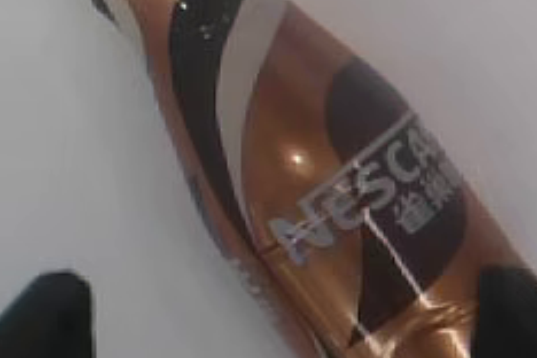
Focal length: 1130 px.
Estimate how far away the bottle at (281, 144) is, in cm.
26.2
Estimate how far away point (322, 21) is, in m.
0.30
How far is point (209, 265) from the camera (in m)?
0.30
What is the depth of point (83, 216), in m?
0.30
